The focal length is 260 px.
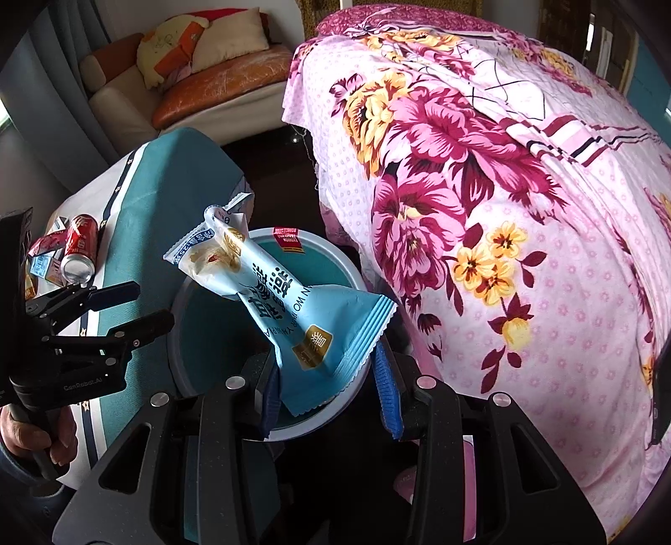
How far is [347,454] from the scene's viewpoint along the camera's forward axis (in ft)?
1.57

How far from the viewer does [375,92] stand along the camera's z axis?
0.23 metres

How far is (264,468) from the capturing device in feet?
0.87

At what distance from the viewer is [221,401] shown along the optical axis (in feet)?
0.21

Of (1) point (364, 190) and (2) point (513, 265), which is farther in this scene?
(1) point (364, 190)

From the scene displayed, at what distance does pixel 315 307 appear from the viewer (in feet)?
0.36

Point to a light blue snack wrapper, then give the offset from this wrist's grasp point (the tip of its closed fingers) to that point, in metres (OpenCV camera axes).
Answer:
(269, 294), offset (-0.031, -0.025, -0.009)

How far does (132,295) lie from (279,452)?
1.083ft

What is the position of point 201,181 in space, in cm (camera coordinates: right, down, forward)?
(-23.8, -16.4, 41.4)

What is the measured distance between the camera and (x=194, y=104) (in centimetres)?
73.8

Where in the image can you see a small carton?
(42, 266)

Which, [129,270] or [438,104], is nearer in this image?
[438,104]

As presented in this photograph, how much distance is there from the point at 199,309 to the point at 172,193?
0.18 m

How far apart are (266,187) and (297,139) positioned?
324mm

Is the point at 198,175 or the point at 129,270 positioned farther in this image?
the point at 198,175

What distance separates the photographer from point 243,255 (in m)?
0.13

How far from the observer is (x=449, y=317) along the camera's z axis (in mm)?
155

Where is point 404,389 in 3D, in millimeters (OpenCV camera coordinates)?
(24, 38, 75)

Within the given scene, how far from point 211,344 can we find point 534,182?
0.40 meters
